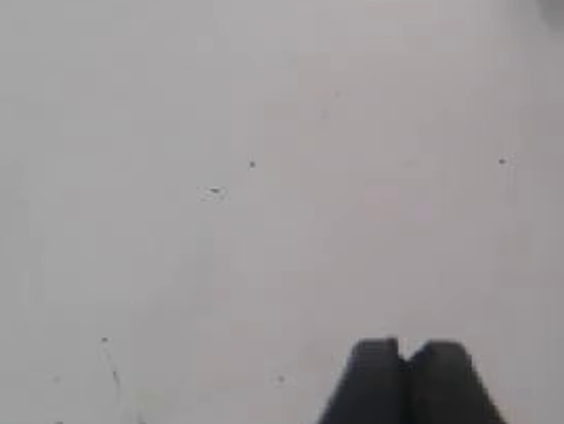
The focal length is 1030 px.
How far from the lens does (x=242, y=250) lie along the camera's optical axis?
0.301 m

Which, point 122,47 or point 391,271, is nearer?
point 391,271

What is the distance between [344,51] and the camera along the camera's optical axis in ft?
1.198

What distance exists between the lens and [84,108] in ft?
1.163

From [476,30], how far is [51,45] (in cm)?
15.4

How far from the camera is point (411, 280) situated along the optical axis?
28.7 cm

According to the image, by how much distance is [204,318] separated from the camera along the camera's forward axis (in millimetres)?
285

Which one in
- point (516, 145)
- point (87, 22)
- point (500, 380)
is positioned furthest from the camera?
point (87, 22)

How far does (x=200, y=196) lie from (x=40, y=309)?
57 millimetres

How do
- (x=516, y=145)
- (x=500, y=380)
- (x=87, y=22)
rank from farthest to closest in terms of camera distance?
(x=87, y=22), (x=516, y=145), (x=500, y=380)

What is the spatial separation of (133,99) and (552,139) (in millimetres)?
141

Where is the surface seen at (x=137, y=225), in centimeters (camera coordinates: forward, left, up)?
(31.2, 4.2, -0.4)

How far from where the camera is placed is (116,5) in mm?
397

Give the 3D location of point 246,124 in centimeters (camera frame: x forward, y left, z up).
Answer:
(34.1, 1.2, 2.9)

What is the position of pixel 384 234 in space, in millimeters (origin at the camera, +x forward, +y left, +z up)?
(300, -30, -6)

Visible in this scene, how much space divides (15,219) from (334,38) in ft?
0.418

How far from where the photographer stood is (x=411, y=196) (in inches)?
12.21

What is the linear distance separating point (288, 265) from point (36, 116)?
11.2cm

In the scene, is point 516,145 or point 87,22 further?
point 87,22

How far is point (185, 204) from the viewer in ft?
1.040

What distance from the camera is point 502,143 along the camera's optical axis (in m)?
0.323
